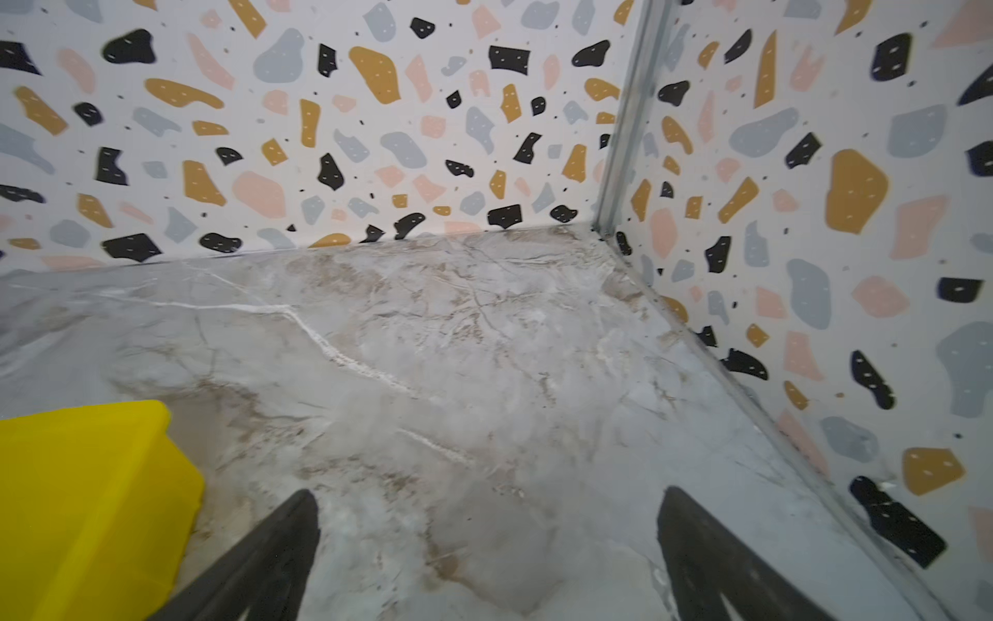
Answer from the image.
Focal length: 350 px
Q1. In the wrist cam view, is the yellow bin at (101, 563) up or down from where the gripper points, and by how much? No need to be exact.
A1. 84mm down

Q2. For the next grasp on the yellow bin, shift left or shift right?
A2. left

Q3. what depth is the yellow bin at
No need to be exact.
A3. about 160mm

